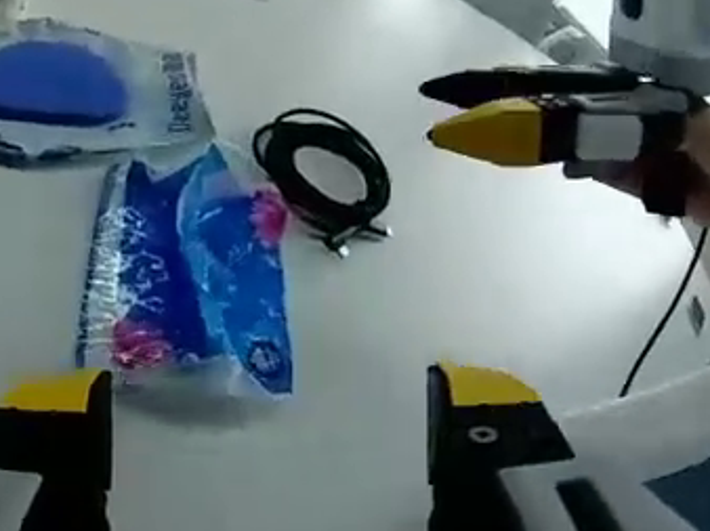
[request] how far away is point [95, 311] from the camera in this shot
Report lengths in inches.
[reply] about 7.2 in
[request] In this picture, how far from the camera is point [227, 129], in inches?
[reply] about 11.8 in
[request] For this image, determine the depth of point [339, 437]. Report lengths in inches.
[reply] about 9.0 in
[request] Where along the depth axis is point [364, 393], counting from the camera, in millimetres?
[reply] about 252 mm
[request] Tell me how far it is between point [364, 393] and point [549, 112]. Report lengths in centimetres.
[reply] about 17.7 cm
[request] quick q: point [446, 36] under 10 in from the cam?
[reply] no
